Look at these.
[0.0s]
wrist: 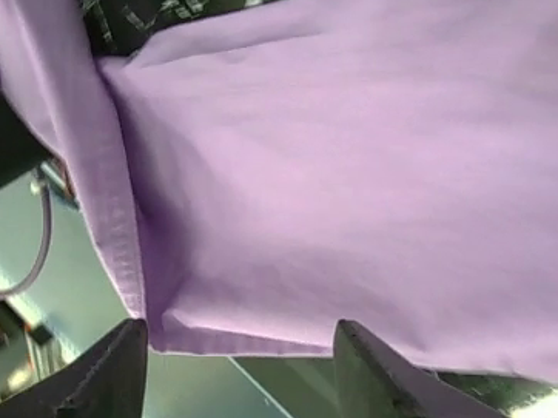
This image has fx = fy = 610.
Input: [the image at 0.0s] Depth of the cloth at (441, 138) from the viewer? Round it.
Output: Approx. 0.22 meters.
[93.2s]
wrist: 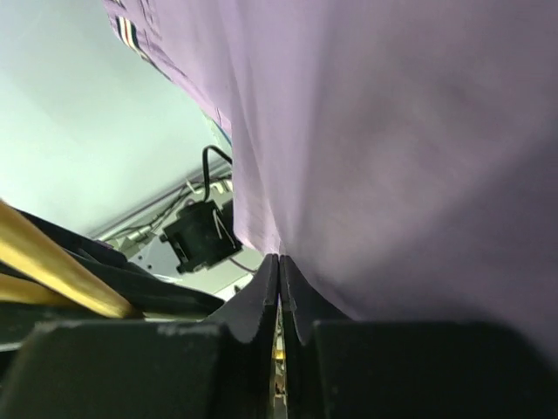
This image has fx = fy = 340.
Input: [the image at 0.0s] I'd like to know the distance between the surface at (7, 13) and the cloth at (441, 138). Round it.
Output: Approx. 0.22 meters.
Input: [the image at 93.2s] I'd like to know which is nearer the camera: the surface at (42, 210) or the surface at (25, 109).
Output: The surface at (25, 109).
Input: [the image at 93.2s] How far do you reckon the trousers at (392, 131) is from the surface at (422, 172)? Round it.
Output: Approx. 0.01 meters.
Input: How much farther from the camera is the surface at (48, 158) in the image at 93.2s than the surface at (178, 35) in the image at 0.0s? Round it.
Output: 0.33 meters.
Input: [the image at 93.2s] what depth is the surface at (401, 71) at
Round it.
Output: Approx. 0.07 meters.
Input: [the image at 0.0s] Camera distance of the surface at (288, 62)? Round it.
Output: Approx. 0.25 meters.
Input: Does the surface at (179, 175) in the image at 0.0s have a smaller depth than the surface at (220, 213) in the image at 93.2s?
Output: Yes.
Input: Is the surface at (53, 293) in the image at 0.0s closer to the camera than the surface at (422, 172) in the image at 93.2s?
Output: No.
